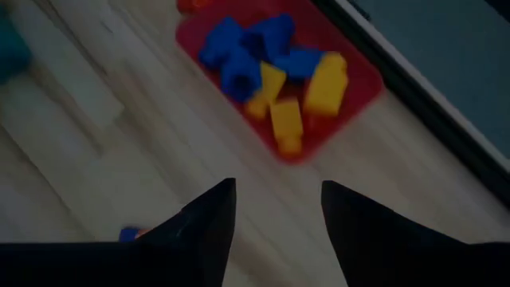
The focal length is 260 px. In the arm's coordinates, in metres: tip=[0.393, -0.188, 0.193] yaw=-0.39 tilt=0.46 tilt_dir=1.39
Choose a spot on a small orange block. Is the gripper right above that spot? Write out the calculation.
Small orange block: pixel (330, 80)
Going straight down, the gripper lands at: (282, 175)
Offset right in the image ≈ 0.045 m
Offset up in the image ≈ 0.091 m
Image right, in the arm's axes = (cos(yaw), sin(yaw)) = (cos(-0.39), sin(-0.39)) = (0.925, -0.380)
Image up, in the arm's axes = (-sin(yaw), cos(yaw)) = (0.380, 0.925)
Move = offset right × image right + offset up × image up = 0.045 × (0.925, -0.380) + 0.091 × (0.380, 0.925) = (0.076, 0.067) m
New position = tip + move = (0.393, -0.188) + (0.076, 0.067) = (0.469, -0.121) m
Distance to move = √(0.076² + 0.067²) = 0.101 m
Lined up (within 0.02 m)? 0.101 ≥ 0.02, so no
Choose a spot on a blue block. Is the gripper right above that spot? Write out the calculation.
Blue block: pixel (224, 38)
Going straight down, the gripper lands at: (282, 175)
Offset right in the image ≈ -0.065 m
Offset up in the image ≈ 0.152 m
Image right, in the arm's axes = (cos(yaw), sin(yaw)) = (cos(-0.39), sin(-0.39)) = (0.925, -0.380)
Image up, in the arm's axes = (-sin(yaw), cos(yaw)) = (0.380, 0.925)
Move = offset right × image right + offset up × image up = -0.065 × (0.925, -0.380) + 0.152 × (0.380, 0.925) = (-0.002, 0.165) m
New position = tip + move = (0.393, -0.188) + (-0.002, 0.165) = (0.391, -0.023) m
Distance to move = √((-0.002)² + 0.165²) = 0.165 m
Lined up (within 0.02 m)? 0.165 ≥ 0.02, so no
